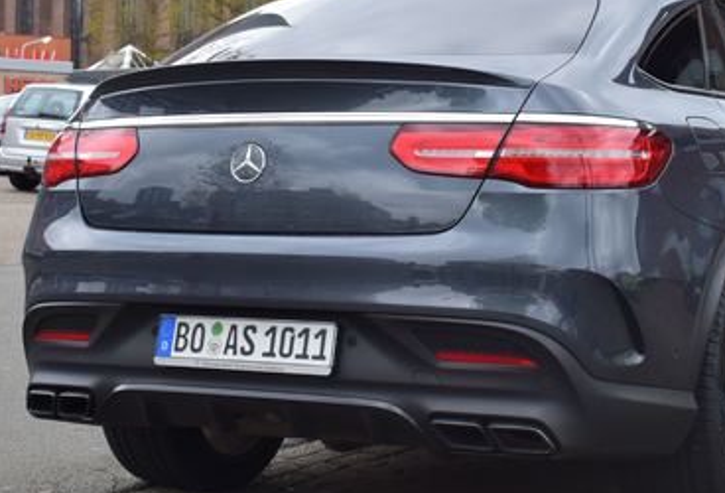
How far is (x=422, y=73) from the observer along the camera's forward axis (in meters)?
4.12

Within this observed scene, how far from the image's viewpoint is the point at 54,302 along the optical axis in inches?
176

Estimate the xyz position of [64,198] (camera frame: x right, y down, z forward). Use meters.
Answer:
(-0.84, -0.14, 4.60)

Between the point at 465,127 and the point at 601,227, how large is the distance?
0.42 metres

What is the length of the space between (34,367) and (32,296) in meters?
0.20

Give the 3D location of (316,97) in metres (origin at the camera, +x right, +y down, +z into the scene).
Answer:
(-0.12, -0.39, 4.21)

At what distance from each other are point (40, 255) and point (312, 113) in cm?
93

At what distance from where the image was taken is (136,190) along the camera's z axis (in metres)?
4.41

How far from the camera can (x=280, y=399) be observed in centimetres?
410

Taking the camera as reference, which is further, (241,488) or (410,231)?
(241,488)

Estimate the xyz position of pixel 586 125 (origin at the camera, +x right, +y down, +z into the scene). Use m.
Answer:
(0.56, -0.30, 3.99)

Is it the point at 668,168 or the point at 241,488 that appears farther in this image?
the point at 241,488

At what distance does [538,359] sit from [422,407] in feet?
1.02

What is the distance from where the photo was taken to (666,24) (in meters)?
4.64

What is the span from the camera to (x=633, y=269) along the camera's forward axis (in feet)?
13.1

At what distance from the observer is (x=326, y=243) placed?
4.08 metres

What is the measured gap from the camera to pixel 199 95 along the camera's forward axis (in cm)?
438

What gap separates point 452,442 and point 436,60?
101cm

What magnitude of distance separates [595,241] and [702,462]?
762 millimetres

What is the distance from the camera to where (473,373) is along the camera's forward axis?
3931 mm
